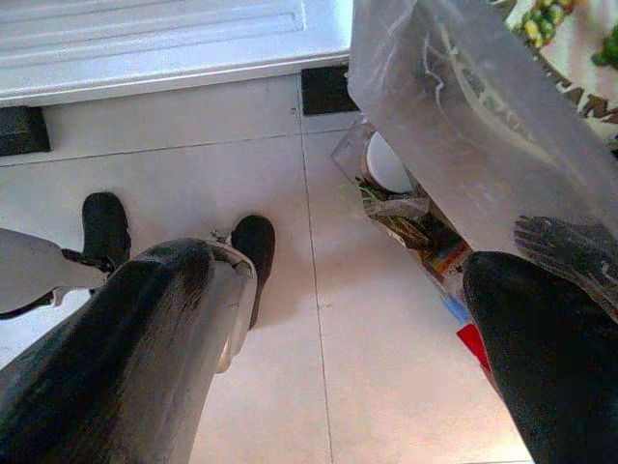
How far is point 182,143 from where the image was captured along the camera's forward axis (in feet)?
2.00

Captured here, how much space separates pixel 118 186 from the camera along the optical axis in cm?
62.4

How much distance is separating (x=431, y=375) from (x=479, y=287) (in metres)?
0.63

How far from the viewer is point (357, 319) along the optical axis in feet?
2.11

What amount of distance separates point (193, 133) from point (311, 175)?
0.637ft

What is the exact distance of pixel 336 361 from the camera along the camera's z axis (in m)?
0.65

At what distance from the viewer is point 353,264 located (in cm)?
63.2

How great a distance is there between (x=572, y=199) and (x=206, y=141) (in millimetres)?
589

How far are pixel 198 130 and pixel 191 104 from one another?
39mm

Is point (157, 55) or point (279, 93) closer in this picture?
point (157, 55)

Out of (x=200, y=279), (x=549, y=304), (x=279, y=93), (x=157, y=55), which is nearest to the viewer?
(x=549, y=304)

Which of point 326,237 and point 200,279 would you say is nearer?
point 200,279

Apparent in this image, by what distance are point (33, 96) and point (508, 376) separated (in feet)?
2.04

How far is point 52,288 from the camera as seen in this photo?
1.386 feet

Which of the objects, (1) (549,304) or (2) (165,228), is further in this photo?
(2) (165,228)

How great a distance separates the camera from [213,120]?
1.979ft

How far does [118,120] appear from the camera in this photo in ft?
1.99

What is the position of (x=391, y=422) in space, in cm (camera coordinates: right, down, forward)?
(14.0, 33.1, 66.2)

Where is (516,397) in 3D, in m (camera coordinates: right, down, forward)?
(0.041, 0.034, 0.078)

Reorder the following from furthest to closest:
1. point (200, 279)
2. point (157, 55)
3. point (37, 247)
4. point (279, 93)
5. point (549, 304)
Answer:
point (279, 93) → point (157, 55) → point (37, 247) → point (200, 279) → point (549, 304)

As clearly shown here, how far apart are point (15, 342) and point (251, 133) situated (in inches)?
21.07

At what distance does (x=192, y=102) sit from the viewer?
599 millimetres

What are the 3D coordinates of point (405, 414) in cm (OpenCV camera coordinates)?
(16.2, 31.5, 65.9)
